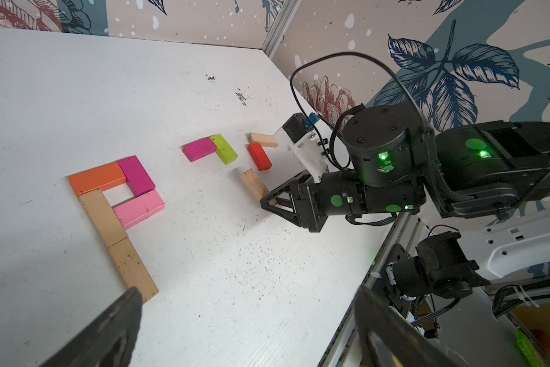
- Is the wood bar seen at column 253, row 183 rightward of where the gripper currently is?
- yes
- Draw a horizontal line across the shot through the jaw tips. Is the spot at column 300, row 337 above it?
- No.
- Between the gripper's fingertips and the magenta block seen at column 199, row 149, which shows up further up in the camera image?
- The magenta block seen at column 199, row 149 is further up in the camera image.
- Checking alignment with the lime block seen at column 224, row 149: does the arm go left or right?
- Left, judging by the image.
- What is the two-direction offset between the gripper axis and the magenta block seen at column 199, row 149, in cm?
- You'd move 8.6 cm to the left and 5.6 cm down.
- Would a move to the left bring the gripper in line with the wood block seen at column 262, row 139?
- no
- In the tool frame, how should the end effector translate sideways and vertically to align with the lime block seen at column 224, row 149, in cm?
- In the end effector's frame, pointing the fingers straight at the lime block seen at column 224, row 149 calls for a shift of 4.4 cm to the left and 6.5 cm down.
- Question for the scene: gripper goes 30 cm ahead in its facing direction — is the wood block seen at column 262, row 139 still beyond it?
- yes
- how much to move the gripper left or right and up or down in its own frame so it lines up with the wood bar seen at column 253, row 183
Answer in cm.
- To line the gripper up with the wood bar seen at column 253, row 183 in its own frame, it should move 1.4 cm to the right and 10.8 cm down.
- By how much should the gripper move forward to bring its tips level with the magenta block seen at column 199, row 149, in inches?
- Around 12.5 in forward.
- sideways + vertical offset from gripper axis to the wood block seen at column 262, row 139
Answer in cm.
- The alignment correction needed for the wood block seen at column 262, row 139 in gripper coordinates is 3.9 cm to the right and 7.5 cm down.
